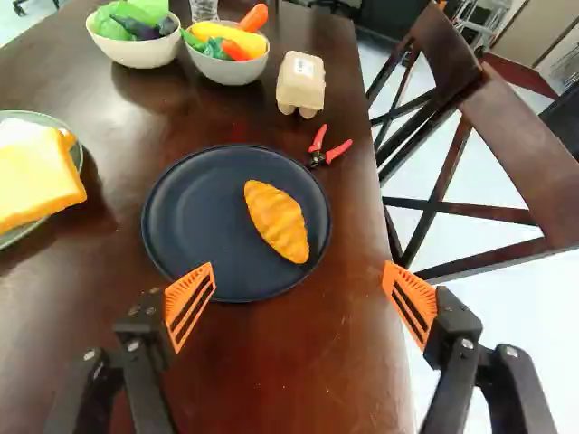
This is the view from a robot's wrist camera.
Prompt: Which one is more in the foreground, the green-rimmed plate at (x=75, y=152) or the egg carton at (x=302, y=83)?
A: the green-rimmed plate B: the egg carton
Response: A

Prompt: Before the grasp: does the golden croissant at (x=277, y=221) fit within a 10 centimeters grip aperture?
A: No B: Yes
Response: B

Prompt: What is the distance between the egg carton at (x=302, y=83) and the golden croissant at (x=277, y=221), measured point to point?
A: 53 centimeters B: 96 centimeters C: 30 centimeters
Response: C

